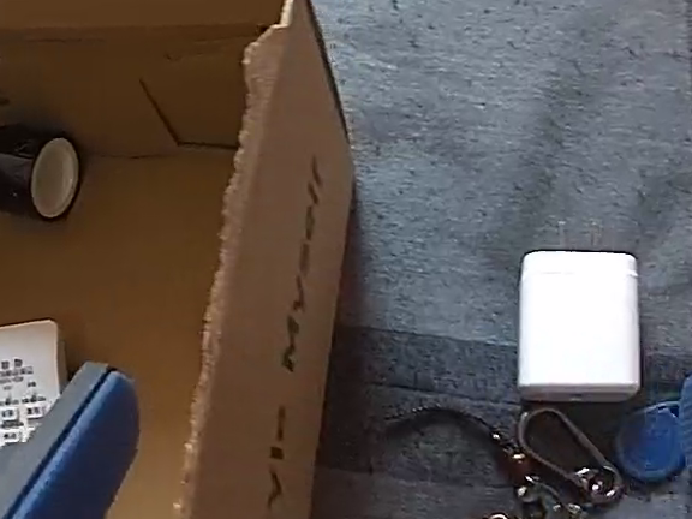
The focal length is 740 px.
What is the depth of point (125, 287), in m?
0.280
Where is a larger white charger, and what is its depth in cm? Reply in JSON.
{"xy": [578, 299], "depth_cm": 24.9}
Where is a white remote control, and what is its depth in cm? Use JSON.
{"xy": [10, 370], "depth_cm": 24.2}
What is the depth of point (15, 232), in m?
0.293
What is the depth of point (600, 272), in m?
0.253
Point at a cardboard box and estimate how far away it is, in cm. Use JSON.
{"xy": [190, 267], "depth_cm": 28.2}
